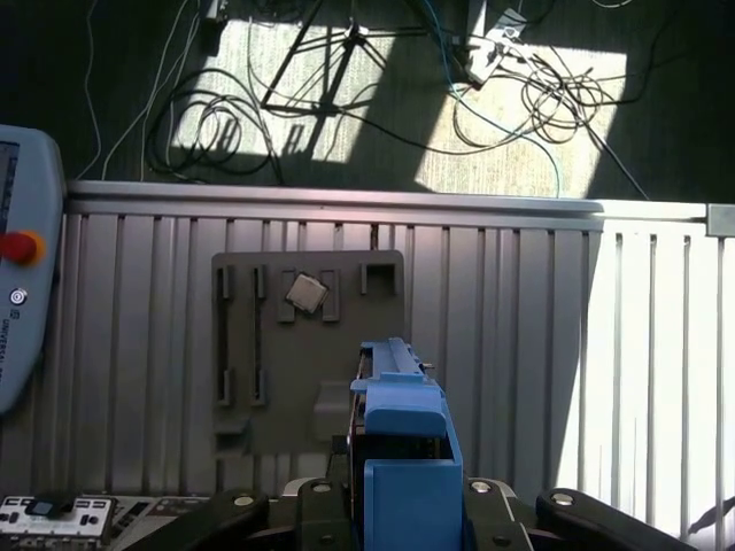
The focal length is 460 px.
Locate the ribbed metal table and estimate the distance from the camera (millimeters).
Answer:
[517,346], 505 millimeters

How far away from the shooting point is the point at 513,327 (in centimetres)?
50.6

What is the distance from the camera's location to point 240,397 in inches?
18.85

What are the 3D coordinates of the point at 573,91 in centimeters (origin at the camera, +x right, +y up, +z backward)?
(63.1, 58.3, -137.8)

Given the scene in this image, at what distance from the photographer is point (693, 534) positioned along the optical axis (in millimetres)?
508

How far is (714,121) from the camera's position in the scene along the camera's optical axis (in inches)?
54.63

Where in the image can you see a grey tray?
(242,333)

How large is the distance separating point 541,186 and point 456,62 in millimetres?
455

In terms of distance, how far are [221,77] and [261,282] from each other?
1.12 m

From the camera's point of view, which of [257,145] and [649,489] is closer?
[649,489]

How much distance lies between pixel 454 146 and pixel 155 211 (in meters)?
1.06

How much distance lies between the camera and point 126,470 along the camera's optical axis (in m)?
0.49

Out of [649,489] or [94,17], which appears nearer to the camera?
[649,489]

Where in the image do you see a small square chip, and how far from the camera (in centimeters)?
(307, 294), 47.9 centimeters

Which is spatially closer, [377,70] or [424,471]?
[424,471]

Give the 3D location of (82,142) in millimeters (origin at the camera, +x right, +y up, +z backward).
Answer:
(-847, 411, -1333)

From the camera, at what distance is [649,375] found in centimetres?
51.1

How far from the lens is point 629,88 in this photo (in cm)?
138.3

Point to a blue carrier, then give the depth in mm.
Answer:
(402, 426), 110 mm

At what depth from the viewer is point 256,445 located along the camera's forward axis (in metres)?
0.48

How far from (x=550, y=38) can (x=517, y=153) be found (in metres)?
0.37
